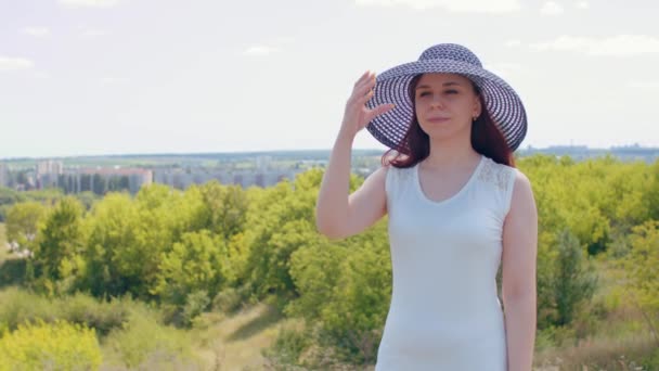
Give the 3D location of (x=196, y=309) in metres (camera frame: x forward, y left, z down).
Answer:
(36.00, 6.02, 5.63)

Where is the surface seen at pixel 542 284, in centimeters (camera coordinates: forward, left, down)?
(2038, -547, 255)

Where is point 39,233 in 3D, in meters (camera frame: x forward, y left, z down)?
(47.31, 17.29, 2.88)

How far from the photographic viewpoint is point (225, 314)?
36.2 meters

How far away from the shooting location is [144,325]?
27.2m

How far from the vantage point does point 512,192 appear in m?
2.24

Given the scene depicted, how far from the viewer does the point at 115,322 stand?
35312mm

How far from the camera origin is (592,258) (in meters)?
24.7

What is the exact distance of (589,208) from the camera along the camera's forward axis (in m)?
28.6

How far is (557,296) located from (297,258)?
28.8 feet

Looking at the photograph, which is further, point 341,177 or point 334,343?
point 334,343

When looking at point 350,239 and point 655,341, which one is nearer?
point 655,341

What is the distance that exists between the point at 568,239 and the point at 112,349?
1490 cm

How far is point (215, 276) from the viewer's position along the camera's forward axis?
38.5m

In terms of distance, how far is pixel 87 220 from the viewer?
45312 millimetres

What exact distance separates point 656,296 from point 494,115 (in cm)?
1323

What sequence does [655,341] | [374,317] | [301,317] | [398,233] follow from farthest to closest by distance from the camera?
[301,317]
[374,317]
[655,341]
[398,233]

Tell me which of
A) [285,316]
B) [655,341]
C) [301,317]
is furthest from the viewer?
[285,316]

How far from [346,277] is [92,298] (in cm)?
2150

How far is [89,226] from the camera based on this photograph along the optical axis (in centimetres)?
4447

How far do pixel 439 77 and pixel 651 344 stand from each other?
12.0 meters

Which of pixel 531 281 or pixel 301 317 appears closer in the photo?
pixel 531 281

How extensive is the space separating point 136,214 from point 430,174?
4212 centimetres
